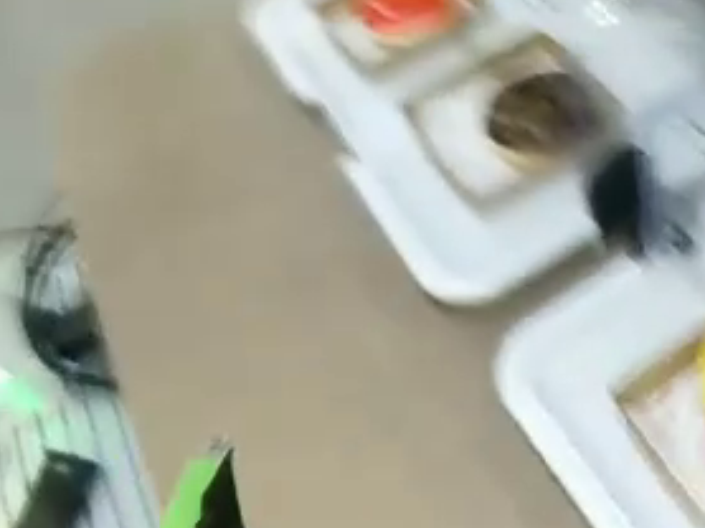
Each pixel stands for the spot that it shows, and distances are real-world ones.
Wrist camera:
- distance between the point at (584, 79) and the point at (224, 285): 33.2 cm
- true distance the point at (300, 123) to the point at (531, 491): 41.1 cm
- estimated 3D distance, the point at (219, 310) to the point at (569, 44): 34.6 cm
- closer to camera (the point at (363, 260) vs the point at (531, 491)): the point at (531, 491)
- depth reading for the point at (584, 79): 70.3 cm
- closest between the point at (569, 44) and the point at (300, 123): the point at (569, 44)
